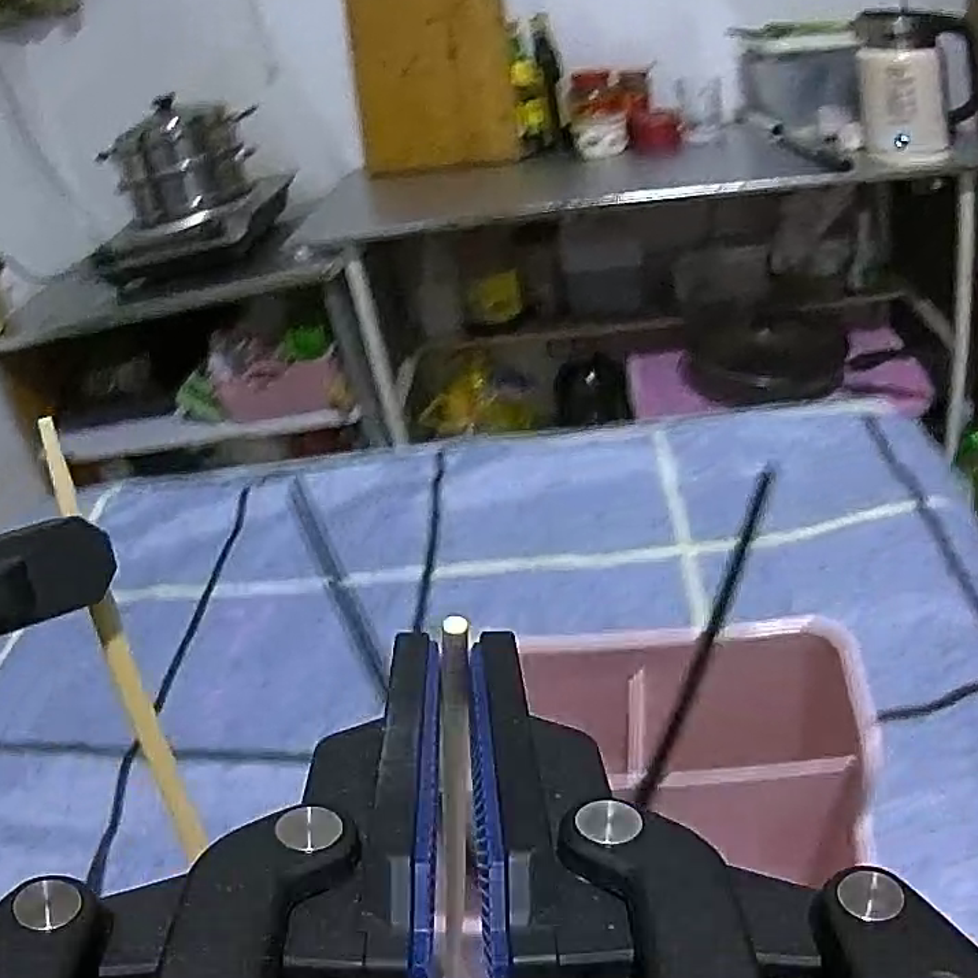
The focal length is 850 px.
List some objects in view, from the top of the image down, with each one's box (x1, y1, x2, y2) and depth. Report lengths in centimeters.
- stainless steel pot: [99, 95, 252, 229]; 135.5 cm
- black frying pan: [686, 310, 900, 407]; 135.3 cm
- pink plastic box: [215, 352, 349, 423]; 138.7 cm
- pink plastic box: [521, 618, 879, 888]; 24.5 cm

